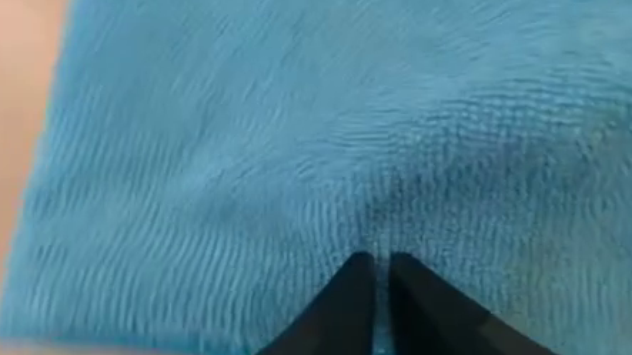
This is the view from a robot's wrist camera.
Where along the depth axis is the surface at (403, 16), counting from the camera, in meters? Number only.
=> 0.117
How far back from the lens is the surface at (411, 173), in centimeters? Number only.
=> 10.7
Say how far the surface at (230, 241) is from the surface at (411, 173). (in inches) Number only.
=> 1.8
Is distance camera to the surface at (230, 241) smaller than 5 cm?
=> no
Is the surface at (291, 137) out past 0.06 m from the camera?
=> yes
